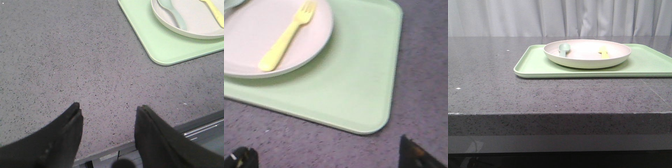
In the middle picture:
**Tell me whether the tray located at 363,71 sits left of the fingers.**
no

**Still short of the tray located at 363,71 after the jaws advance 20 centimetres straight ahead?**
yes

